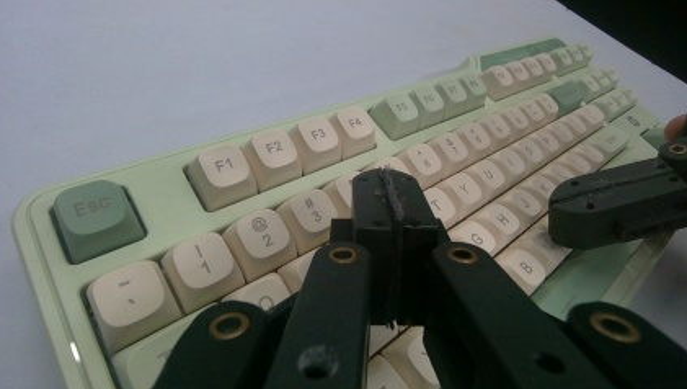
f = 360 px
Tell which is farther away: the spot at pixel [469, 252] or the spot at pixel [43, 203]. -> spot at pixel [43, 203]
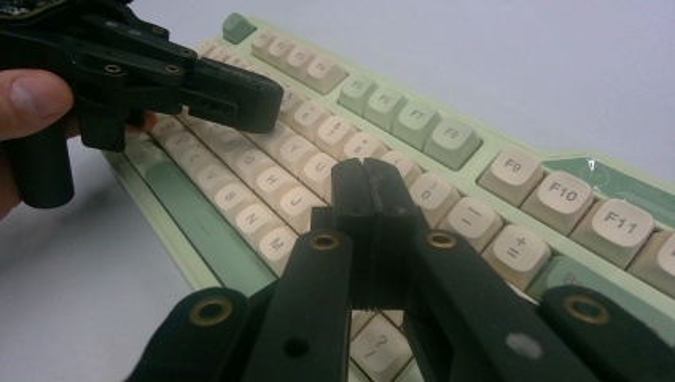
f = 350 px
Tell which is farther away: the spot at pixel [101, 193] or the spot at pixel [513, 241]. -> spot at pixel [101, 193]
